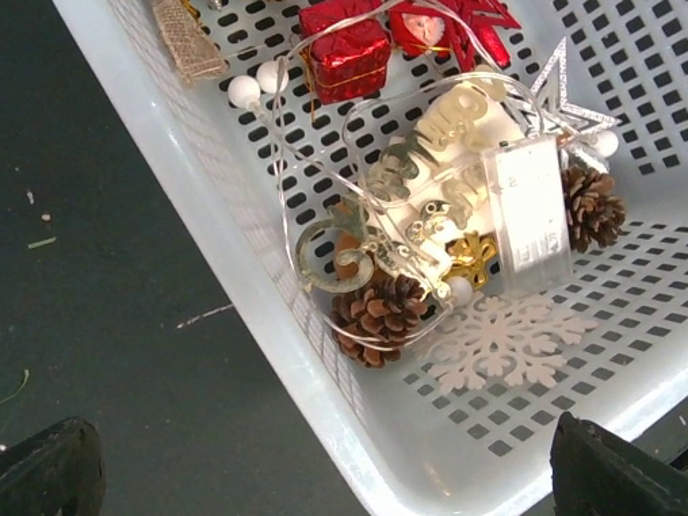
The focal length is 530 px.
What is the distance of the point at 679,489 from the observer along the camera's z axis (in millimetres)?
67

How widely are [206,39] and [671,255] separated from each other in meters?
0.245

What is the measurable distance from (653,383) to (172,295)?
207 mm

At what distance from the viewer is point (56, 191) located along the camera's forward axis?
0.246 m

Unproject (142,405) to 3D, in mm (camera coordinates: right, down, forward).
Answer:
(-96, 71, 251)

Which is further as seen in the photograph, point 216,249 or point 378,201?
point 378,201

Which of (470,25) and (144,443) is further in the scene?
(470,25)

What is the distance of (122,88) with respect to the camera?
0.157 metres

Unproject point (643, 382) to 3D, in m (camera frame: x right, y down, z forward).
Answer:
(0.110, 0.046, 0.197)

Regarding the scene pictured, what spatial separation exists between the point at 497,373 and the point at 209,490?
5.87 inches

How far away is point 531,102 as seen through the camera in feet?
0.957

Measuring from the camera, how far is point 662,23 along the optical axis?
0.263 metres

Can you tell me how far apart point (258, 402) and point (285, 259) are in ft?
0.250

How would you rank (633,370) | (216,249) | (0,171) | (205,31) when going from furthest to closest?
(205,31) > (0,171) > (633,370) > (216,249)

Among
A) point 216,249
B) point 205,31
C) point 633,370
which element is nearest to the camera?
point 216,249

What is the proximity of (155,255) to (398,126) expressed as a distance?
14.2 centimetres

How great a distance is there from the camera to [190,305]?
0.847 ft

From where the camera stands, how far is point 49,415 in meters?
0.241

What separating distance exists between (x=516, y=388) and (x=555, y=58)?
0.182 meters

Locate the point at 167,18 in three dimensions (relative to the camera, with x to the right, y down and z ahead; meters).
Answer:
(-0.078, -0.105, 0.231)

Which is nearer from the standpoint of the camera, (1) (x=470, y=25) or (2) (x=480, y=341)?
(2) (x=480, y=341)

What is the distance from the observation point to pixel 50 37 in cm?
24.9

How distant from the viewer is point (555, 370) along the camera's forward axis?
0.722 ft
